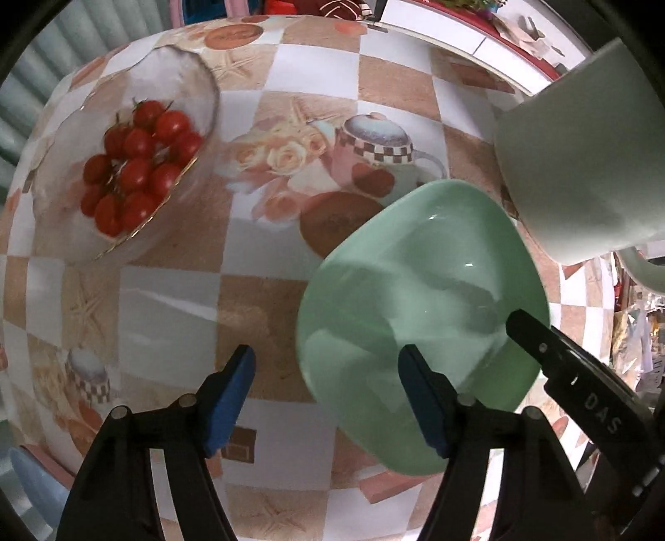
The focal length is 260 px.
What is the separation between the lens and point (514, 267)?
13.3 cm

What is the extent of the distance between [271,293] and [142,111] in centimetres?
14.7

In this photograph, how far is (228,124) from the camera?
0.454 ft

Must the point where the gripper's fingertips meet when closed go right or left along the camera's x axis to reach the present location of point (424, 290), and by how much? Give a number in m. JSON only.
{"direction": "right", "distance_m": 0.055}

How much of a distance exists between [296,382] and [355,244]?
0.260 feet

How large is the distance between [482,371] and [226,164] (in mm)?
209

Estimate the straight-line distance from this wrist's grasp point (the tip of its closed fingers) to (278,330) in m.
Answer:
0.027

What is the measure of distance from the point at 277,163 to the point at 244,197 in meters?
0.028

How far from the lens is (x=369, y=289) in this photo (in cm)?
13.1

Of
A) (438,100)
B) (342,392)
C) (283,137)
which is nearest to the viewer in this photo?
(342,392)

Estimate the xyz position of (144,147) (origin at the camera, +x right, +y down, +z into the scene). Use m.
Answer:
(-0.107, -0.079, 0.106)

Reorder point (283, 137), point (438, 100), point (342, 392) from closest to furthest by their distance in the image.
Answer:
1. point (342, 392)
2. point (283, 137)
3. point (438, 100)

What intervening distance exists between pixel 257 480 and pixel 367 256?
0.499ft

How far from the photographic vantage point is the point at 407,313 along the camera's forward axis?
0.136m

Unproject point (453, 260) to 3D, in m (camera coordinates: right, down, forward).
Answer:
(0.075, -0.013, 0.139)

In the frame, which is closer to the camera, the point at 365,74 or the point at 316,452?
the point at 316,452

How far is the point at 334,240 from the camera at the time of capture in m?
0.140

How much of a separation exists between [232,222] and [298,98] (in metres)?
0.103

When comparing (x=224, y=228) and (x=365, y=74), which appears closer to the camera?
(x=224, y=228)

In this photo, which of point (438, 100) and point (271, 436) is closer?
point (271, 436)

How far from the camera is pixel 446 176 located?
155 millimetres

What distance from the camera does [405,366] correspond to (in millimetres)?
105

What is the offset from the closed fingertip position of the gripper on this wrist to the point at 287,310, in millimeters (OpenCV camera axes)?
(-20, -20, 3)

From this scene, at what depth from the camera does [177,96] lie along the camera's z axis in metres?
0.107

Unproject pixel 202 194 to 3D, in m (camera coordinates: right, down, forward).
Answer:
(-0.074, -0.052, 0.133)

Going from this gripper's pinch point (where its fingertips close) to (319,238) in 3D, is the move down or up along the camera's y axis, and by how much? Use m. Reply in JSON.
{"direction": "up", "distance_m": 0.059}

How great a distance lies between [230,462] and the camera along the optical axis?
0.398 ft
